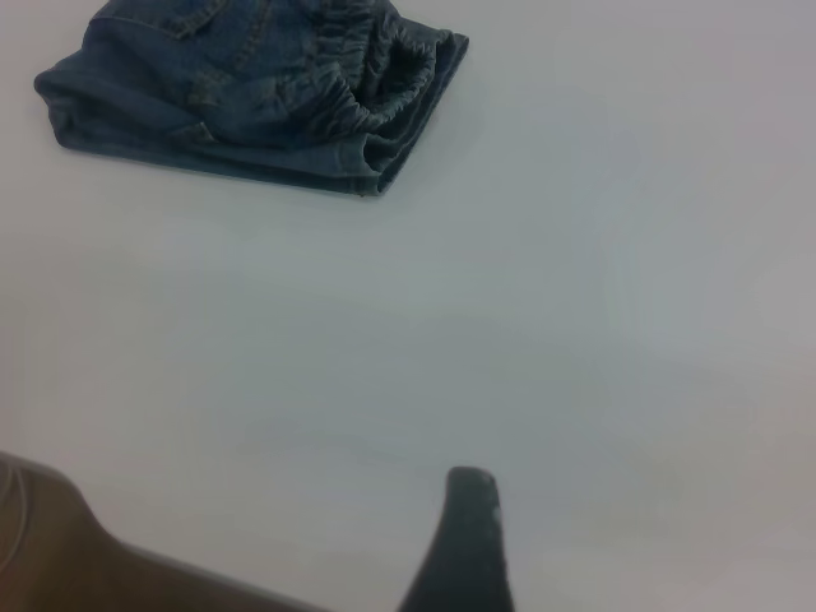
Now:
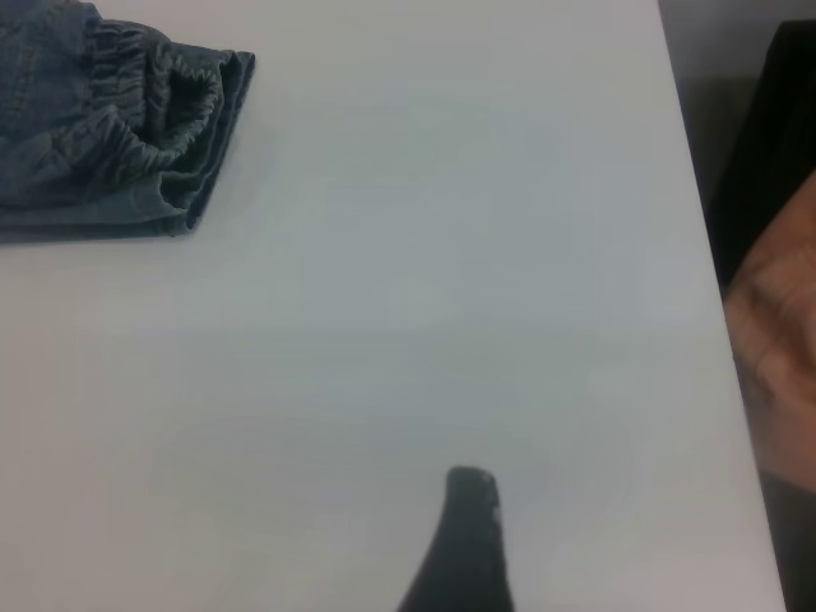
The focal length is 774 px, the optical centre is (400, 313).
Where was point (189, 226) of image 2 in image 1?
[379, 189]
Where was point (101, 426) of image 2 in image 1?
[265, 358]
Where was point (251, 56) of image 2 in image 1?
[465, 40]
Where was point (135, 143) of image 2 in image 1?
[351, 102]
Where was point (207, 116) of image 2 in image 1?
[418, 89]
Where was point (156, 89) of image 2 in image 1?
[376, 56]
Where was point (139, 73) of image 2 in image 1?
[364, 37]
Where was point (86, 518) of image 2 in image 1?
[237, 437]
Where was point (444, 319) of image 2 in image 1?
[607, 329]
